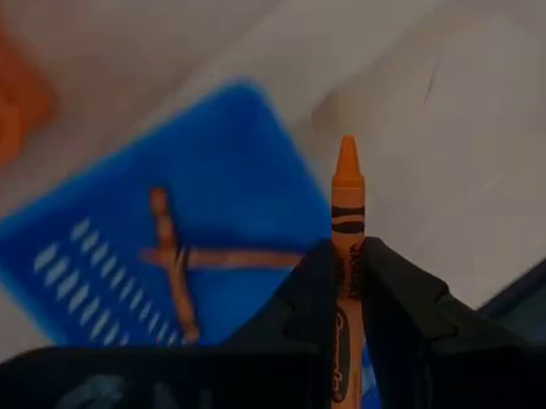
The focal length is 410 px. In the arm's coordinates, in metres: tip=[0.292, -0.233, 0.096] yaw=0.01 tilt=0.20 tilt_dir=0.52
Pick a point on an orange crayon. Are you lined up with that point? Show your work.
Orange crayon: pixel (347, 193)
Going straight down, the gripper lands at: (300, 173)
Gap right in the image ≈ -0.003 m
Gap up in the image ≈ 0.020 m, ignoring height (the point only appears below the landing spot because of the viewpoint)
Image right, in the arm's axes = (cos(yaw), sin(yaw)) = (cos(0.01), sin(0.01)) = (1.000, 0.010)
Image up, in the arm's axes = (-sin(yaw), cos(yaw)) = (-0.010, 1.000)
Move = gap right * image right + gap up * image up = -0.003 * (1.000, 0.010) + 0.020 * (-0.010, 1.000) = (-0.003, 0.020) m
Target = tip + move = (0.292, -0.233) + (-0.003, 0.020) = (0.289, -0.213) m
Distance to move = sqrt((-0.003)^2 + 0.020^2) = 0.02022 m
Lined up (within 0.02 m)? 0.02022 >= 0.02, so no
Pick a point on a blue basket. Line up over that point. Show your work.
Blue basket: pixel (122, 268)
Going straight down, the gripper lands at: (300, 173)
Gap right in the image ≈ -0.087 m
Gap up in the image ≈ -0.041 m
Image right, in the arm's axes = (cos(yaw), sin(yaw)) = (cos(0.01), sin(0.01)) = (1.000, 0.010)
Image up, in the arm's axes = (-sin(yaw), cos(yaw)) = (-0.010, 1.000)
Move = gap right * image right + gap up * image up = -0.087 * (1.000, 0.010) + (-0.041) * (-0.010, 1.000) = (-0.087, -0.042) m
Target = tip + move = (0.292, -0.233) + (-0.087, -0.042) = (0.205, -0.275) m
Distance to move = sqrt((-0.087)^2 + (-0.042)^2) = 0.097 m
Lined up to begin with (within 0.02 m)? 0.097 >= 0.02, so no
